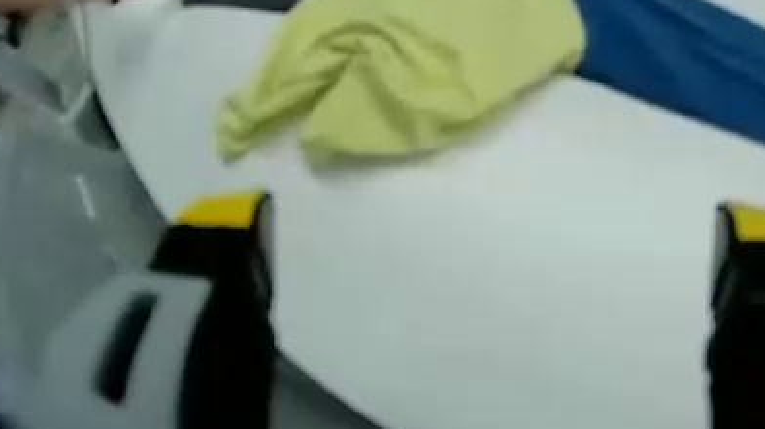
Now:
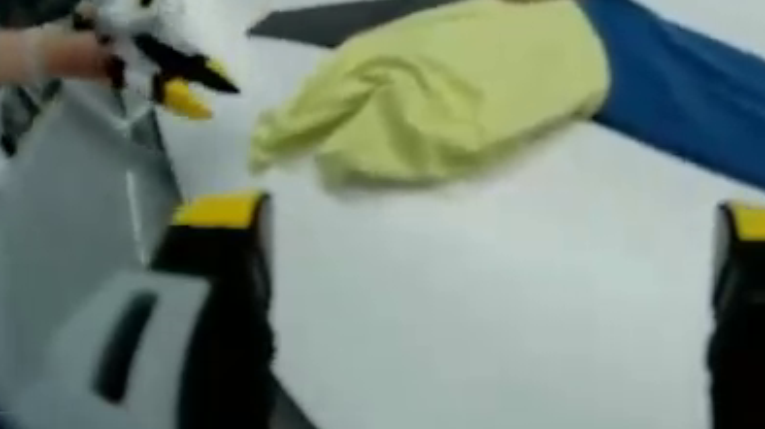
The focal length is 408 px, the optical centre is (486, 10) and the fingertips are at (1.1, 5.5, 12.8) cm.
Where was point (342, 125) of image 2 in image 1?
[320, 101]
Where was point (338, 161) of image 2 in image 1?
[323, 145]
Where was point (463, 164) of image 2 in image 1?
[452, 132]
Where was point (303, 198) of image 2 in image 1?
[292, 186]
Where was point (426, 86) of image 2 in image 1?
[401, 51]
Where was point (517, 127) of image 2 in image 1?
[505, 90]
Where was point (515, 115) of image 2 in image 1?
[500, 77]
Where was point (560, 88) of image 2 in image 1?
[538, 45]
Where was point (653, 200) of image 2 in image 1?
[643, 152]
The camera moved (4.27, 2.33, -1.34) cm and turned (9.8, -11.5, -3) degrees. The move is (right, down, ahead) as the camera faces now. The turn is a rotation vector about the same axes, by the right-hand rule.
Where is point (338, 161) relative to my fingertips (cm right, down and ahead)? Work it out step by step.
In image 1: (323, 145)
Lens distortion: large, but it mostly cancels out here
Corrected for the turn = (323, 145) rotated by (-9.8, 11.5, 3) degrees = (396, 210)
Disparity in x = 396 - 338 = 58 px
Pixels from centre = 396 - 486 = -90 px
Depth = (focal length * move right - pixels from centre * move ahead) / disparity = (408 * 4.27 - (-90) * (-1.34)) / 58 = (1742.16 - 120.6) / 58 = 1621.56 / 58 = 28.0 cm
Right of the camera ≈ -11.2 cm
Down from the camera ≈ 11.4 cm
Offset = (right, down, depth) - fingertips = (-11.2, 11.4, 28.0) - (1.1, 5.5, 12.8) = (-12.3, 5.9, 15.2) cm
Would the fingertips close on that exact spot? no
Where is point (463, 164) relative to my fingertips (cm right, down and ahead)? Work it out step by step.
In image 1: (452, 132)
Lens distortion: small
Corrected for the turn = (452, 132) rotated by (-9.8, 11.5, 3) degrees = (526, 214)
Disparity in x = 526 - 463 = 63 px
Pixels from centre = 526 - 486 = 40 px
Depth = (focal length * move right - pixels from centre * move ahead) / disparity = (408 * 4.27 - 40 * (-1.34)) / 63 = (1742.16 - (-53.6)) / 63 = 1795.76 / 63 = 28.5 cm
Right of the camera ≈ -1.7 cm
Down from the camera ≈ 11.2 cm
Offset = (right, down, depth) - fingertips = (-1.7, 11.2, 28.5) - (1.1, 5.5, 12.8) = (-2.8, 5.7, 15.7) cm
Would the fingertips close on that exact spot? no
